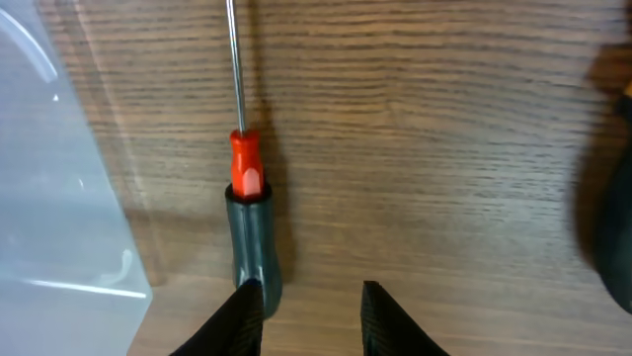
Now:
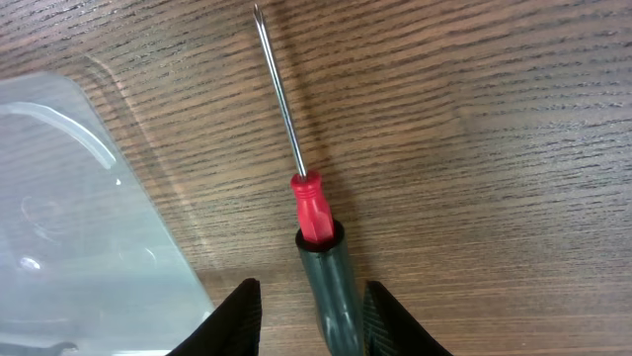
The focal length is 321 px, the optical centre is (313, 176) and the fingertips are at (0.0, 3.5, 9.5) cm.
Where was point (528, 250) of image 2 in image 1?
[427, 242]
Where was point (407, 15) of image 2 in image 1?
[362, 5]
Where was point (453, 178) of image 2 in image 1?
[376, 164]
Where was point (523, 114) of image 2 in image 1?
[442, 120]
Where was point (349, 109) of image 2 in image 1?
[296, 79]
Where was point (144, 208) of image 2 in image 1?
[81, 132]
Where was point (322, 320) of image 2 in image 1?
[237, 272]
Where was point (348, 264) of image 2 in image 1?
[271, 226]
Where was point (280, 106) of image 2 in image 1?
[233, 62]
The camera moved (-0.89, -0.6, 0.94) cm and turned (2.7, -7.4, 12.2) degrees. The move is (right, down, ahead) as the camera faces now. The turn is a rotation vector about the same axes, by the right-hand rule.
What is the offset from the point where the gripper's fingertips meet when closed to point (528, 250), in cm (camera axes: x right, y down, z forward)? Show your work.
Match in image 1: (427, 242)
Lens distortion: small, but the parallax is too slight for a reliable depth
Estimated depth ≈ 11.9 cm
Right of the camera = (x − centre x) × depth / focal length = (528 − 313) × 11.9 / 321 = 8.0 cm
Down from the camera = (y − centre y) × depth / focal length = (250 − 176) × 11.9 / 321 = 2.7 cm
From the fingertips = (right, down, depth) − fingertips = (8.0, 2.7, 11.9) − (0.0, 3.5, 9.5) = (8.0, -0.8, 2.4) cm
Would the fingertips close on that exact spot? no
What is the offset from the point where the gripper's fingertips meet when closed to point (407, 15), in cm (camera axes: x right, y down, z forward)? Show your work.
Match in image 1: (362, 5)
Lens distortion: small
Corrected for the turn = (362, 5) rotated by (-2.7, 7.4, -12.2) degrees = (367, 10)
Disparity in x = 367 − 407 = -40 px
Pixels from centre = 367 − 313 = 54 px
Depth = (focal length × move right − pixels from centre × move ahead) / disparity = (321 × (-0.89) − 54 × 0.94) / (-40) = (-285.69 − 50.76) / (-40) = -336.45 / (-40) = 8.4 cm
Right of the camera = (x − centre x) × depth / focal length = (407 − 313) × 8.4 / 321 = 2.5 cm
Down from the camera = (y − centre y) × depth / focal length = (15 − 176) × 8.4 / 321 = -4.2 cm
From the fingertips = (right, down, depth) − fingertips = (2.5, -4.2, 8.4) − (0.0, 3.5, 9.5) = (2.5, -7.7, -1.1) cm
Would the fingertips close on that exact spot? no
